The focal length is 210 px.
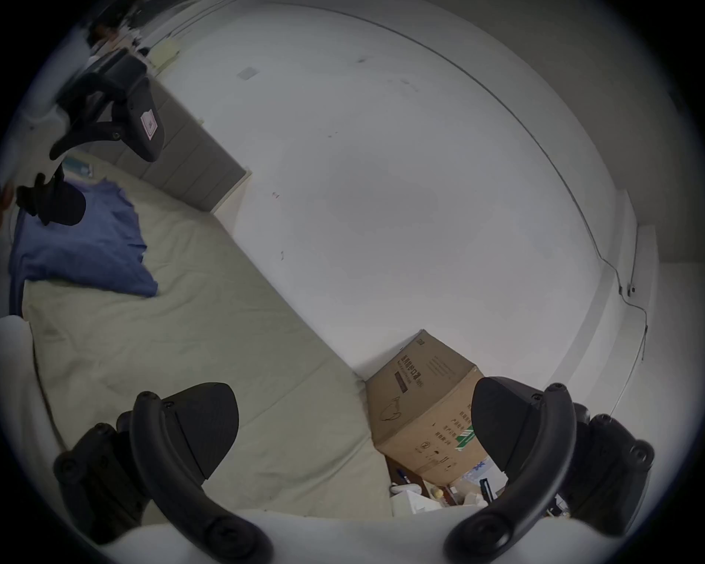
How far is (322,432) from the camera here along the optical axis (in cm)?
50.3

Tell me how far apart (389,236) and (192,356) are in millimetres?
1149

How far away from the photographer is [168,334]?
0.314 meters

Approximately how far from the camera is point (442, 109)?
124.1cm

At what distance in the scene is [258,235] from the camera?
1223mm

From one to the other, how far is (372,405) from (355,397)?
0.119m

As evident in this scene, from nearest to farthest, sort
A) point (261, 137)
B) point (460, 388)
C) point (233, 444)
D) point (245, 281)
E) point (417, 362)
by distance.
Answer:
point (233, 444) < point (460, 388) < point (245, 281) < point (417, 362) < point (261, 137)

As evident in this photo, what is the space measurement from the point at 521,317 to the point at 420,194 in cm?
117.4

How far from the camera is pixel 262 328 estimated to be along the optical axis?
27.38 inches

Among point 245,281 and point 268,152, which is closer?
point 245,281

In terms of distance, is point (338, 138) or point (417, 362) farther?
point (338, 138)

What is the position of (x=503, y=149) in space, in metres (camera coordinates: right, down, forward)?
(1.274, -1.119, 1.255)

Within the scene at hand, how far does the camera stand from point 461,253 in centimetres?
125.2

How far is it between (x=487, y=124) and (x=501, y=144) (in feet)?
0.757

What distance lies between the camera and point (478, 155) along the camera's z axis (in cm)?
124.9

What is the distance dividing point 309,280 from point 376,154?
93.5cm

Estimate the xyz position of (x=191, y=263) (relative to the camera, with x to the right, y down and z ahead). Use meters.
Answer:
(-0.522, -0.062, 0.553)

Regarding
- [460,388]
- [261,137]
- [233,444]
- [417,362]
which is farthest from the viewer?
[261,137]

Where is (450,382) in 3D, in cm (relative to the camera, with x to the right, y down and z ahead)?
(37.0, 38.2, 68.7)

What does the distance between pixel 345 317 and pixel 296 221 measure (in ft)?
2.160

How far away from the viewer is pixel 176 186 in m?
0.753

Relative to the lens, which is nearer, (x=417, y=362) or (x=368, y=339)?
(x=417, y=362)

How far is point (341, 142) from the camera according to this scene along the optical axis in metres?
1.224
